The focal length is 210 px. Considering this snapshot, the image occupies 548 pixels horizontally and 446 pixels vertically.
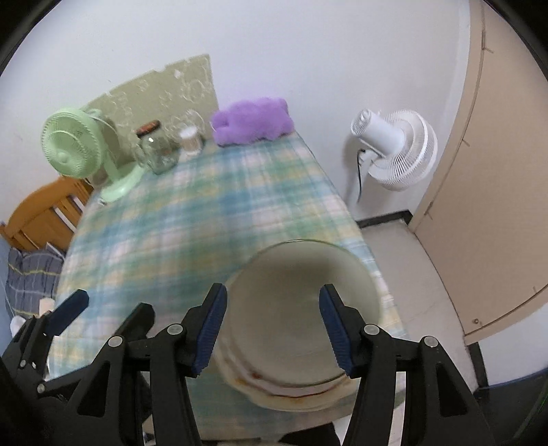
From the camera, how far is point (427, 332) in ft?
2.641

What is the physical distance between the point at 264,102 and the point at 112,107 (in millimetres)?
476

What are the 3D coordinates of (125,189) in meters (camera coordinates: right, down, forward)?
(-0.413, -0.127, 0.481)

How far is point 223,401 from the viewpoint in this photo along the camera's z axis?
0.201 metres

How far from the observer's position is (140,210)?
0.430 meters

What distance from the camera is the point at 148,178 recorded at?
510 millimetres

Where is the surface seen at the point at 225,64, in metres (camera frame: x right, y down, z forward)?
(-0.129, -0.471, 0.433)

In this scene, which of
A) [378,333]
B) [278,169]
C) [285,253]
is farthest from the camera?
[278,169]

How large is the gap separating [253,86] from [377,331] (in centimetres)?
65.0

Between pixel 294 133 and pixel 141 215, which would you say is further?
pixel 294 133

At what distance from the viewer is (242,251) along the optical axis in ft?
1.120

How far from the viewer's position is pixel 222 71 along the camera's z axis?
447mm

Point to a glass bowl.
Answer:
(304, 308)

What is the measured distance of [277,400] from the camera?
0.171 m

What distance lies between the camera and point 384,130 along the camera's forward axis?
491mm

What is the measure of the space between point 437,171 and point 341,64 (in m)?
0.807

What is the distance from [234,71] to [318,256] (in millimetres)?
569

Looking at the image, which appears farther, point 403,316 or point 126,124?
point 403,316

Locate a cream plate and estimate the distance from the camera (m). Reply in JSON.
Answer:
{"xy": [294, 401], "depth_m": 0.169}
